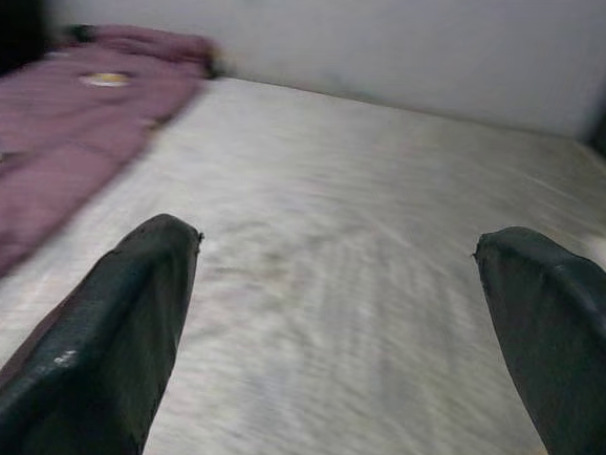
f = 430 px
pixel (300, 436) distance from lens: 47.7 cm
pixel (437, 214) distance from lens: 90.0 cm
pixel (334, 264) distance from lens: 72.3 cm
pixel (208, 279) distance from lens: 65.6 cm
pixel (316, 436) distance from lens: 48.0 cm
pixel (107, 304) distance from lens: 6.4 cm
